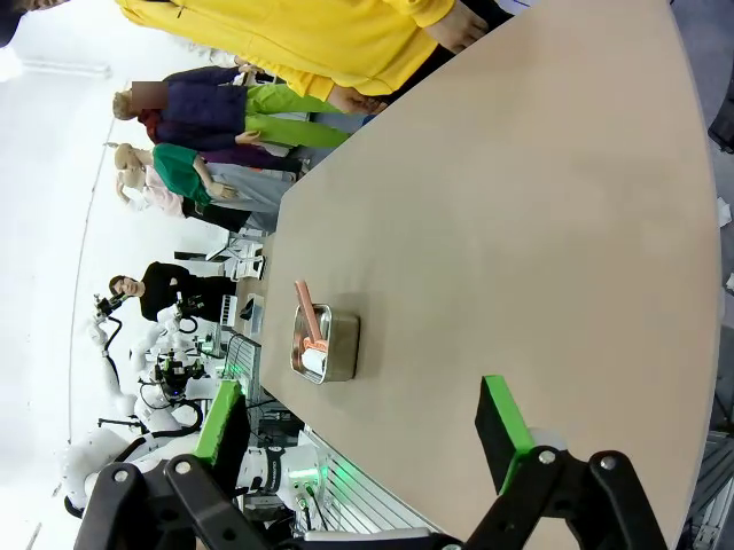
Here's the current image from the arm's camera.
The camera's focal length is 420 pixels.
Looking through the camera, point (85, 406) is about 3.57m away.
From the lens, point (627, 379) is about 0.26m away.
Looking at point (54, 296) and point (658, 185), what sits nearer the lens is point (658, 185).
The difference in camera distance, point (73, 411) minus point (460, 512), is 3.12m.
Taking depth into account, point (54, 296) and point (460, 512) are 4.47m apart.
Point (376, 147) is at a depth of 0.71m.
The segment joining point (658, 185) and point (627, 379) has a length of 0.15m.
